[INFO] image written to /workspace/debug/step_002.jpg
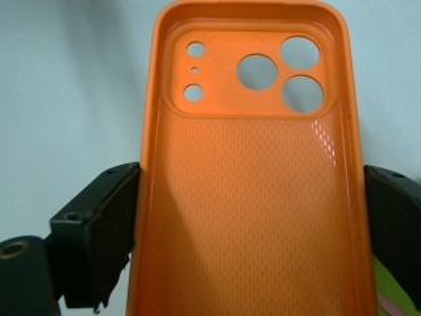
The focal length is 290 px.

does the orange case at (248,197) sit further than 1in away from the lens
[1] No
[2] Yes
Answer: 2
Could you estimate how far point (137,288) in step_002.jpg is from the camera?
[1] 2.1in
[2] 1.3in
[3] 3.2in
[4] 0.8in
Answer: 3
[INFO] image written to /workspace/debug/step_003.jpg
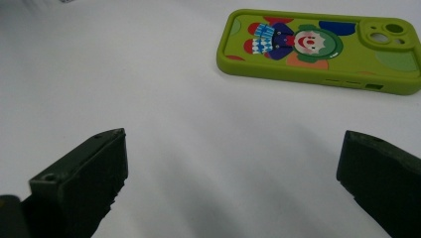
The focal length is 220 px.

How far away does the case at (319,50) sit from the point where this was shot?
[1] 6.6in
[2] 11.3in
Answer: 1
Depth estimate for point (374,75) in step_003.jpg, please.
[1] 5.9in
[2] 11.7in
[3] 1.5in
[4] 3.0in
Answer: 1
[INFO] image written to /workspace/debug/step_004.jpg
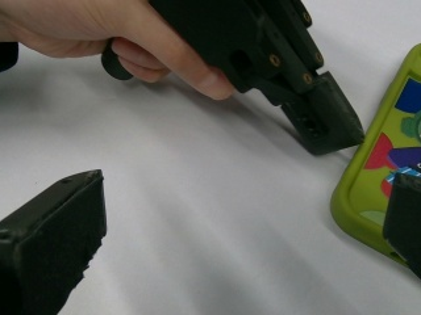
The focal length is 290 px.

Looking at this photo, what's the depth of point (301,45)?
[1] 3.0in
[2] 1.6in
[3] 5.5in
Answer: 3
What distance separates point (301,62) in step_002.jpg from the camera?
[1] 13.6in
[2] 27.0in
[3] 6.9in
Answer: 3
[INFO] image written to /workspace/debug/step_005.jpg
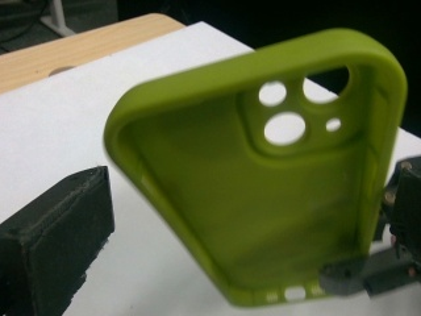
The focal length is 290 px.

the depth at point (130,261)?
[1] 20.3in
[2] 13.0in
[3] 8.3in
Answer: 3
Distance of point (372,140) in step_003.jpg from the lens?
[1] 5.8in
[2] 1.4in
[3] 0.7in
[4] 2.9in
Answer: 4
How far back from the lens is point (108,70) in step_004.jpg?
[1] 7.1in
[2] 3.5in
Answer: 1
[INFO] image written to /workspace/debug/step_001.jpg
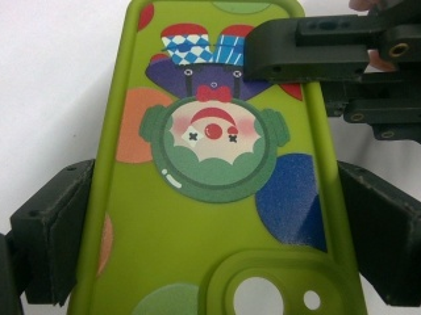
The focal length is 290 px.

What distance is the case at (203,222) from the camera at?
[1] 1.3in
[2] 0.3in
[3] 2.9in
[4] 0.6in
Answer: 3
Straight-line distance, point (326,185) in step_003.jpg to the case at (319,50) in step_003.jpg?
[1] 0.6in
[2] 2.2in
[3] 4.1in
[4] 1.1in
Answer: 3
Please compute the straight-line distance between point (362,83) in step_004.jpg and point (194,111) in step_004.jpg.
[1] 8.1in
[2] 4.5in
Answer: 2
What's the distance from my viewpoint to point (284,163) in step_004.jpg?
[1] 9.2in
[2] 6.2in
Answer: 2
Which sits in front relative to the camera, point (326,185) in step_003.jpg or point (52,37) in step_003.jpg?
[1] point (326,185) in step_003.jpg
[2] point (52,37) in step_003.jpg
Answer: 1
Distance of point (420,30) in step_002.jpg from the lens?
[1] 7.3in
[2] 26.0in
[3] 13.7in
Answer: 1
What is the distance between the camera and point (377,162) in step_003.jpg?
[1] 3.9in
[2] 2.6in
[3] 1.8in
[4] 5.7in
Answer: 2
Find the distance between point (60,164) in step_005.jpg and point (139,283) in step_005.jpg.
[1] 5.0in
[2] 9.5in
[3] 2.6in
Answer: 1
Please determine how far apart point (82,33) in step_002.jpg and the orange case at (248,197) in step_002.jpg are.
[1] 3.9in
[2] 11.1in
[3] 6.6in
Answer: 3
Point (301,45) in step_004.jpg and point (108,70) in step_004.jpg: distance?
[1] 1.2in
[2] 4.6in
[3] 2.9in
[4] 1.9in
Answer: 2
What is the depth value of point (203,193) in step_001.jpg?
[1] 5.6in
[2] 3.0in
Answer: 2
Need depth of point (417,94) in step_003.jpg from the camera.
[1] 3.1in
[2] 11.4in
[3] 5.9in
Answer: 3
